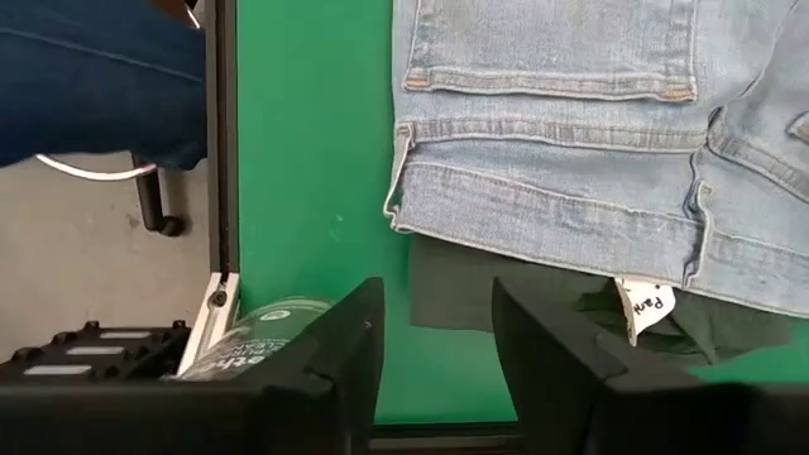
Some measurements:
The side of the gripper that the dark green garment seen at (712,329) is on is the right.
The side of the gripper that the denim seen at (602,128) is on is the right.
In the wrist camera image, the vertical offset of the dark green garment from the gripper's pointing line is 10 cm down.
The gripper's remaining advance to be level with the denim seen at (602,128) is 14 cm.
